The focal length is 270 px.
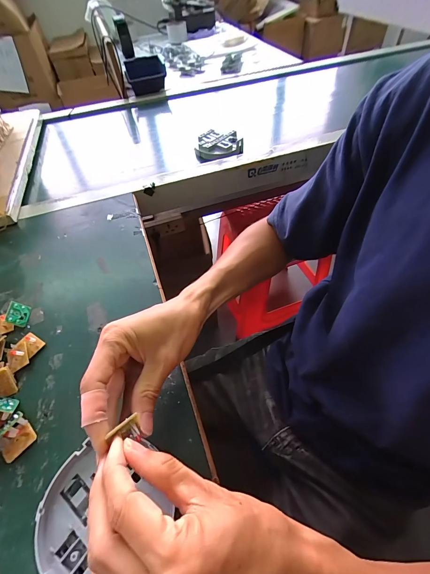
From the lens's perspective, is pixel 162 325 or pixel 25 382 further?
pixel 25 382

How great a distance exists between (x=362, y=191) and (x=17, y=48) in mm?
2217

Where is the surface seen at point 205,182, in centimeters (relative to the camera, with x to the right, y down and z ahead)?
(-1.8, -21.1, 54.3)

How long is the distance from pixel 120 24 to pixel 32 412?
1.284m

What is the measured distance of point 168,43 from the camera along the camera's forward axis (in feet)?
3.526

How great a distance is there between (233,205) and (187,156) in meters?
0.520

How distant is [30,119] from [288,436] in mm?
922

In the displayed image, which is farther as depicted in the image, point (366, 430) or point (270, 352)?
point (270, 352)

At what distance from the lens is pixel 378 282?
24.6 cm

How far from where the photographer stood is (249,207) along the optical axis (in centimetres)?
91.6

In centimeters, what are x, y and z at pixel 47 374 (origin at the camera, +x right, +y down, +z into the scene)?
(-19.0, 10.0, 30.8)

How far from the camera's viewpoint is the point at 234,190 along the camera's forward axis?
591 millimetres

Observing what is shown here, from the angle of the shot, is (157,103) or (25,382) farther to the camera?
(157,103)

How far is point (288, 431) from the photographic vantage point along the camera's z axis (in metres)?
0.437

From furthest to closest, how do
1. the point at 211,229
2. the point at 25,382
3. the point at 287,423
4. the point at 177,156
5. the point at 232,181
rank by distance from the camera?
the point at 211,229 → the point at 177,156 → the point at 232,181 → the point at 287,423 → the point at 25,382

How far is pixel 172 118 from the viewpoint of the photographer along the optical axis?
910 mm

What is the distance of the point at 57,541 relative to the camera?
0.213 metres

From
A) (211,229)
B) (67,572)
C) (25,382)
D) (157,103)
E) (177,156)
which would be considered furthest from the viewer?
(211,229)

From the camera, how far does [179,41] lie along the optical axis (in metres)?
1.122

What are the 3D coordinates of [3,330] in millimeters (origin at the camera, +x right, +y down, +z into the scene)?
(-262, 55, 336)

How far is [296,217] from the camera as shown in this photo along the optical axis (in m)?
0.340

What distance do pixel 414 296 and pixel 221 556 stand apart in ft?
0.725

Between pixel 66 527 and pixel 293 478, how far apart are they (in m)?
0.321
